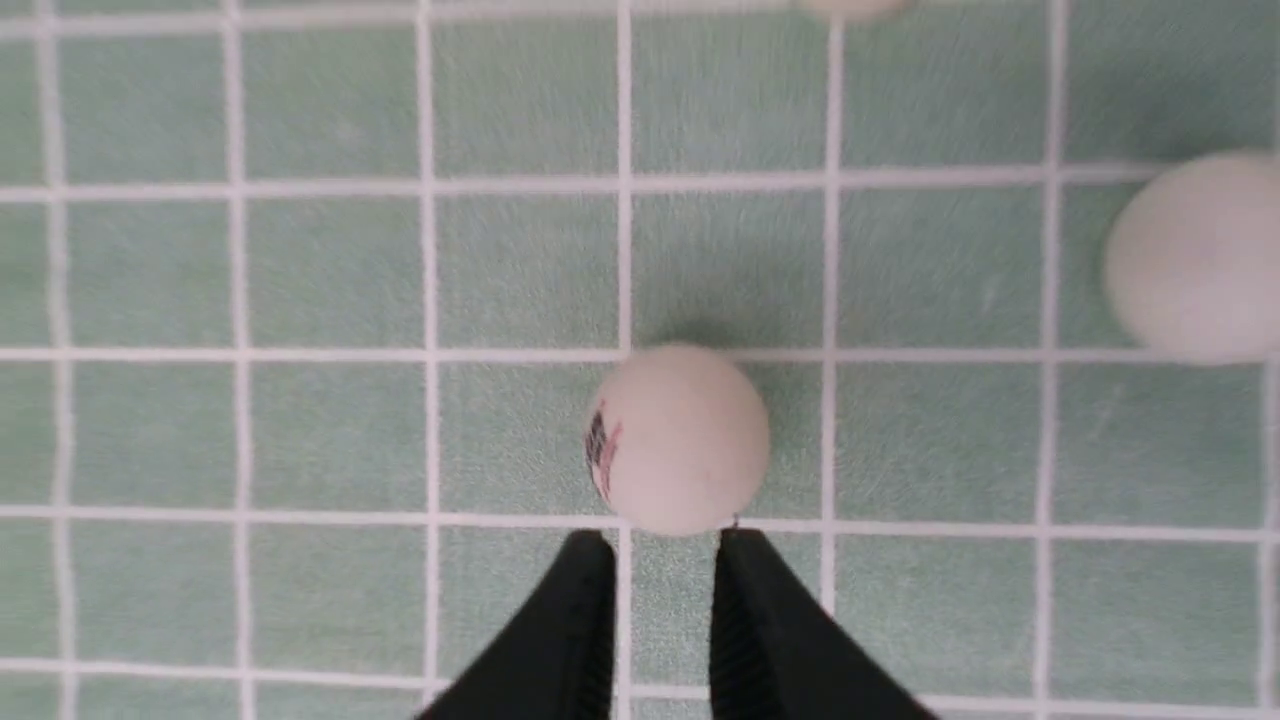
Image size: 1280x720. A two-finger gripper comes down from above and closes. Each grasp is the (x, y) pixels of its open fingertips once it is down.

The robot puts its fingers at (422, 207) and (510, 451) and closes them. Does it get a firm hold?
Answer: No

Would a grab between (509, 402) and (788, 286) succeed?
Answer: No

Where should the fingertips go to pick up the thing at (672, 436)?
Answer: [[554, 369], [808, 487]]

